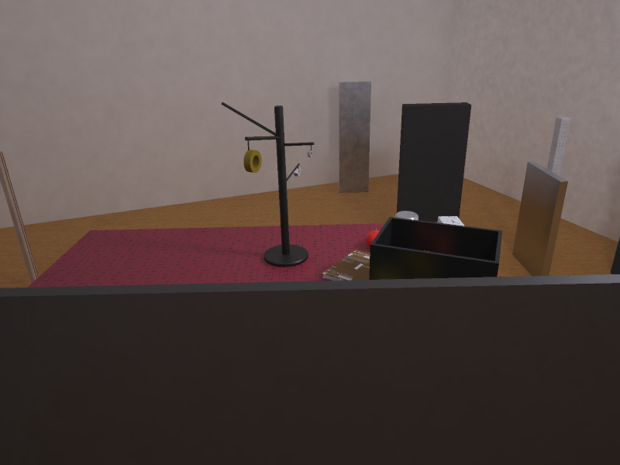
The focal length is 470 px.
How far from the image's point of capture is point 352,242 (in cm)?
158.1

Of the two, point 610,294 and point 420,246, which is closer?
point 610,294

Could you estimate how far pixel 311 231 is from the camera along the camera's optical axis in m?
1.675

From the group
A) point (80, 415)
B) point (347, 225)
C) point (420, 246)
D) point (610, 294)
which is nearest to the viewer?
point (610, 294)

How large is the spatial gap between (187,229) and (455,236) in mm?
959

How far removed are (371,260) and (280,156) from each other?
412 mm

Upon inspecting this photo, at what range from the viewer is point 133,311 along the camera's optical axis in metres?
0.541

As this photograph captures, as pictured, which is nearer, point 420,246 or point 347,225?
point 420,246

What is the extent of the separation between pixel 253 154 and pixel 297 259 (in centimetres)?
40.1

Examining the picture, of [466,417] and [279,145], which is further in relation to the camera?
[279,145]

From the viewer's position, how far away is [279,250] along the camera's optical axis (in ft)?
4.925

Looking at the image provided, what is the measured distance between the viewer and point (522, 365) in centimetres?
57.3

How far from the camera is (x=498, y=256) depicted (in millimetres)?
1083

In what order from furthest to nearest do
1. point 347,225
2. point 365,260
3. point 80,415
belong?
1. point 347,225
2. point 365,260
3. point 80,415

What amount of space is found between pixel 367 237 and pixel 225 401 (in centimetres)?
98.1

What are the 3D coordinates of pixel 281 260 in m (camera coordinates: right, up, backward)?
(-0.087, -0.087, -1.435)

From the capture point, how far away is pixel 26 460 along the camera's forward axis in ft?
2.089

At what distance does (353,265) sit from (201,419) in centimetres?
84.3

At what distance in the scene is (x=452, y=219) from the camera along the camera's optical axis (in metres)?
1.548

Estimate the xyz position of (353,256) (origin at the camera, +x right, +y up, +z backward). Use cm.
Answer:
(13.6, -7.4, -144.9)

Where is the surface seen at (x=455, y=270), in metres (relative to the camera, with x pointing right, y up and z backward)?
(0.343, -0.090, -1.097)

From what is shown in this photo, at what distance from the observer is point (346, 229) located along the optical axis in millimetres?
1686

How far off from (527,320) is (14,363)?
621mm
